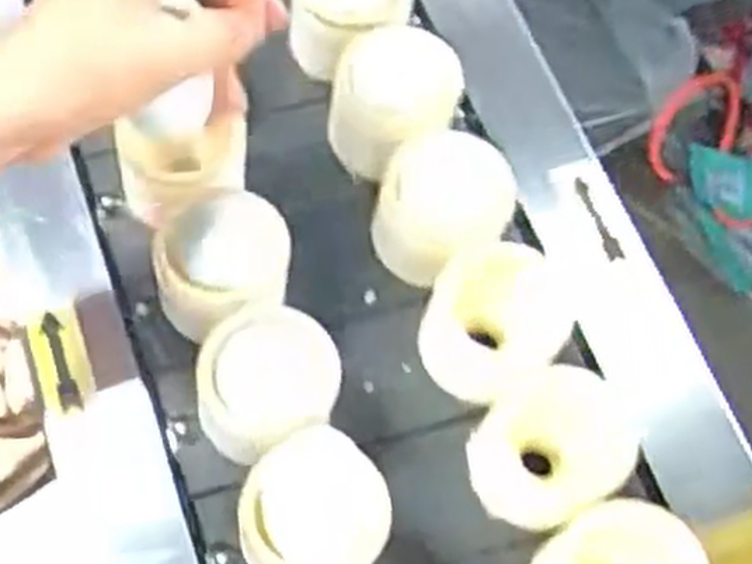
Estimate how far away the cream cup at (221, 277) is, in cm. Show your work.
Opposite edges: (158, 295), (288, 226)
Actual size ≈ 6.8 cm
Apparent size = √((288 - 158)² + (295 - 226)²) = 147 px
Focal length ≈ 1070 px
Distance from the camera = focal length · actual size / apparent size = 1070 · 6.8 / 147 = 49.5 cm
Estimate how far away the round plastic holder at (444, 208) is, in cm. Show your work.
Opposite edges: (429, 134), (429, 289)
Actual size ≈ 7.5 cm
Apparent size = 289 - 134 = 155 px
Distance from the camera = focal length · actual size / apparent size = 1070 · 7.5 / 155 = 51.8 cm
